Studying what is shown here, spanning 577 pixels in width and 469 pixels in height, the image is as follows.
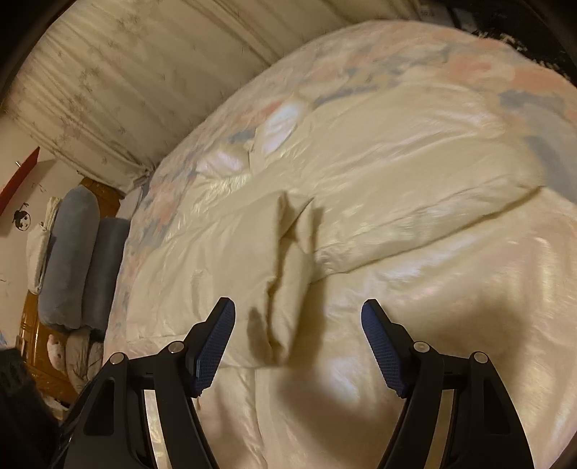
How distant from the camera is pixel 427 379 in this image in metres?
0.05

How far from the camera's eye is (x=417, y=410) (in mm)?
44

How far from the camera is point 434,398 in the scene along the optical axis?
46mm

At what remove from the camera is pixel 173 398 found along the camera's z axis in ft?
0.16

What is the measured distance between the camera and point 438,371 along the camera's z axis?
2.21 inches

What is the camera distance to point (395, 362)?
7.1 centimetres

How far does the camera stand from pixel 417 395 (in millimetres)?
49
